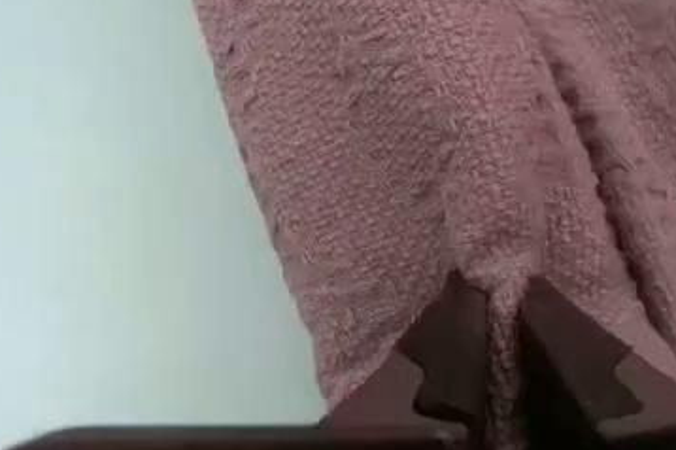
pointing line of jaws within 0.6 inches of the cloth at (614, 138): No.
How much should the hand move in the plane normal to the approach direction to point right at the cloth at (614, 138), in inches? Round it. Right by 1 inch; up by 1 inch.
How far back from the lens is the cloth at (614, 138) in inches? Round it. Around 5 inches.
